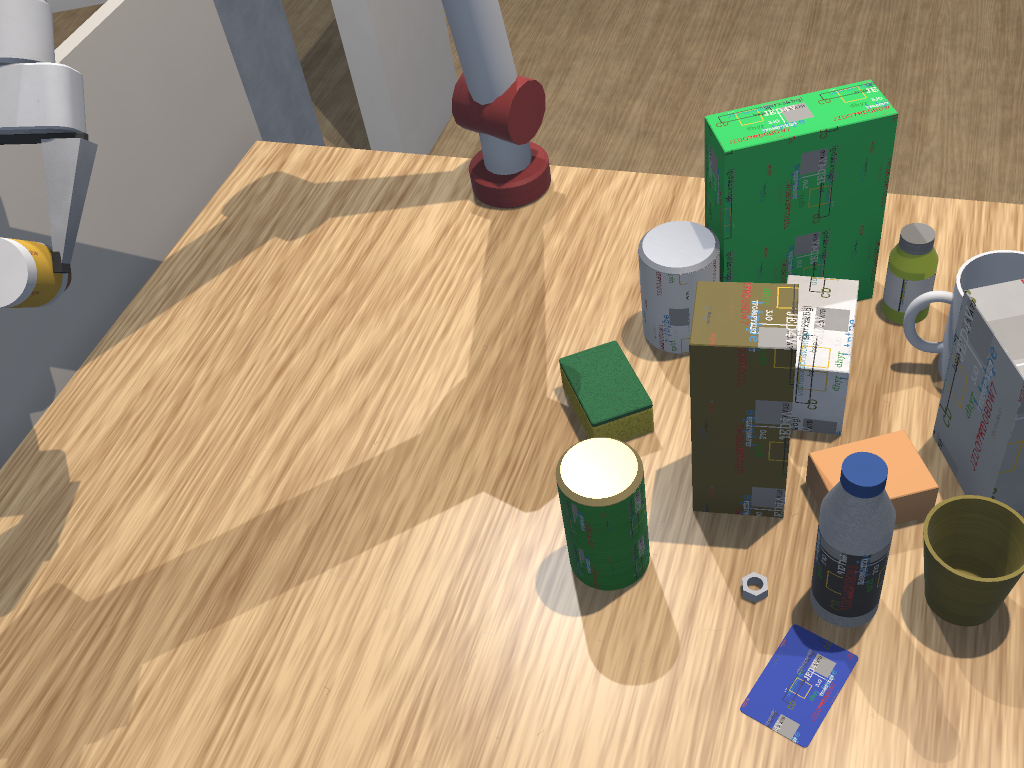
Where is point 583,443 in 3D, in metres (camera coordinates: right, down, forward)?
(0.055, 0.045, 0.840)

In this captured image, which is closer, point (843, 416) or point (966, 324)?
point (966, 324)

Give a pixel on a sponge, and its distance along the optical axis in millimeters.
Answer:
(607, 393), 984 millimeters

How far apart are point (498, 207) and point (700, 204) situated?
227 mm

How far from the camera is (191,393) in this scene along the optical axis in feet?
3.650

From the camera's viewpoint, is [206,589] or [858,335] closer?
[206,589]

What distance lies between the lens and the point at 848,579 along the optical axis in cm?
79.3

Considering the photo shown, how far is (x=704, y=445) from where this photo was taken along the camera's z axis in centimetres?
86.5

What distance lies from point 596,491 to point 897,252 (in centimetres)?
40.5

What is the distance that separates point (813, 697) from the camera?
0.804m

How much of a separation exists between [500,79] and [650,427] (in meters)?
0.413

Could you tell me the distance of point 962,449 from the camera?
893 millimetres

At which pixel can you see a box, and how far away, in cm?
(801, 185), 95.9 cm

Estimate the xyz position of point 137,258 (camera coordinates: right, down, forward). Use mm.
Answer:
(-418, -140, 1227)

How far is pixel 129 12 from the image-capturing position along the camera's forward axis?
45.57 inches

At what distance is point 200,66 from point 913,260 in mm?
826

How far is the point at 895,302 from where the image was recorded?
3.392 feet

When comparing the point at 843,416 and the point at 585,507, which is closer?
the point at 585,507

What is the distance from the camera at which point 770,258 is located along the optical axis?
1.014m
